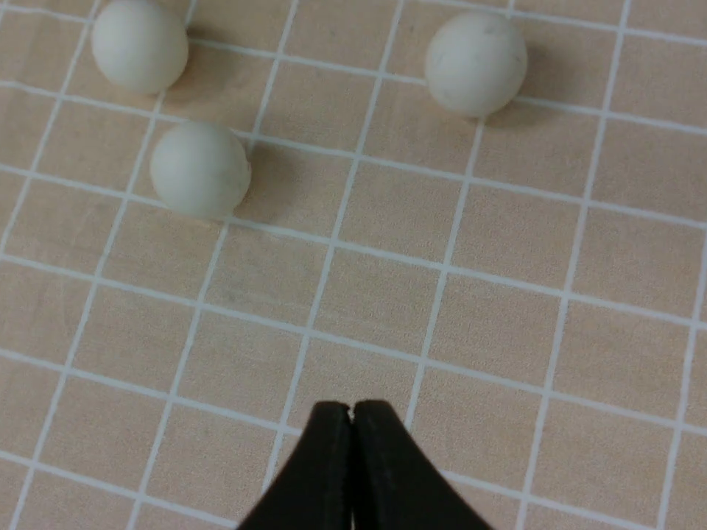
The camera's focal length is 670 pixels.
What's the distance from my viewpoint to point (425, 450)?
258 mm
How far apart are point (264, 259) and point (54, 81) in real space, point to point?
138 mm
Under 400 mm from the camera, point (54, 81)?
yes
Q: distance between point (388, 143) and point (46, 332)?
169 mm
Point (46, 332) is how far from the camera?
284 mm
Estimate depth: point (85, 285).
288 mm
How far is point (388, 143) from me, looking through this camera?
291 mm
